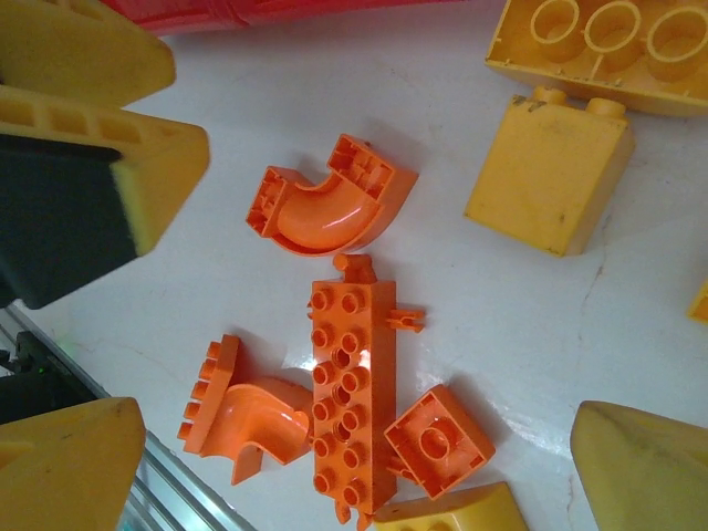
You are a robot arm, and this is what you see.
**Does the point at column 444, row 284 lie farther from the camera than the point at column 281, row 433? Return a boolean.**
False

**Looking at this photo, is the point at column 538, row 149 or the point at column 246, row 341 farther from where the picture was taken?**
point at column 246, row 341

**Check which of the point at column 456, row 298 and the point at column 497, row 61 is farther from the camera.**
point at column 456, row 298

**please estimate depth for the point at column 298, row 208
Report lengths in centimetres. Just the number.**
20.3

